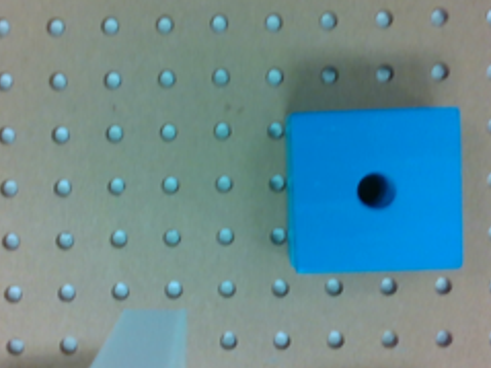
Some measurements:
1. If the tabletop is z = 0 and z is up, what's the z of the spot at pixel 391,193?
Approx. 2.6 cm
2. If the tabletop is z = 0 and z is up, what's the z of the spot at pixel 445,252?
Approx. 3.1 cm
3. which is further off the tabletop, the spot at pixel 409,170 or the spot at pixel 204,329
The spot at pixel 409,170
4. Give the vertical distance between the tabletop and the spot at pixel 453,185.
Approx. 3.0 cm
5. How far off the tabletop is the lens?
Approx. 29.5 cm
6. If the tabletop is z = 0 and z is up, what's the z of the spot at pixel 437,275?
Approx. 0.0 cm
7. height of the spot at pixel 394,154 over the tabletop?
Approx. 3.0 cm
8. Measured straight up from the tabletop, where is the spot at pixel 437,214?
Approx. 3.0 cm
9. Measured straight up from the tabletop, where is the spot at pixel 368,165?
Approx. 3.0 cm
